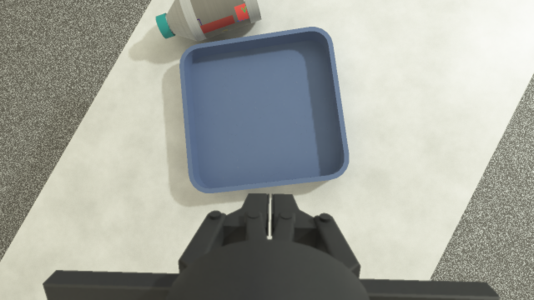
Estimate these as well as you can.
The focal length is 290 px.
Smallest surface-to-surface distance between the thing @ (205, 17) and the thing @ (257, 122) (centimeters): 0.6 cm
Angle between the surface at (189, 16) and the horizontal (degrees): 32°
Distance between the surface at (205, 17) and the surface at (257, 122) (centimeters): 14.9 cm
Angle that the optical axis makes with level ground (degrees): 82°
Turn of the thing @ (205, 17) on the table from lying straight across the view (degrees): 17°
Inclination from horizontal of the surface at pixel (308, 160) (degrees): 0°
